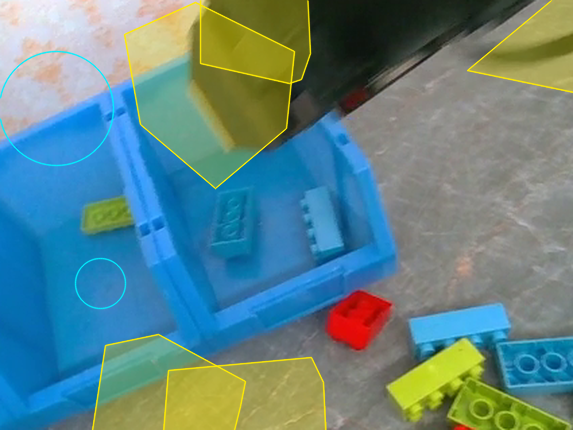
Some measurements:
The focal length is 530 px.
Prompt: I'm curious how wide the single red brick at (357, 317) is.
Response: Just about 39 millimeters.

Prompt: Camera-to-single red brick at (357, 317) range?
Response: I'd say 395 millimeters.

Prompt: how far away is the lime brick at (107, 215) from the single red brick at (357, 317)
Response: Around 273 millimeters, point to point.

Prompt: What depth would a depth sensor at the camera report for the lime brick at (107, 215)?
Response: Roughly 530 millimeters.

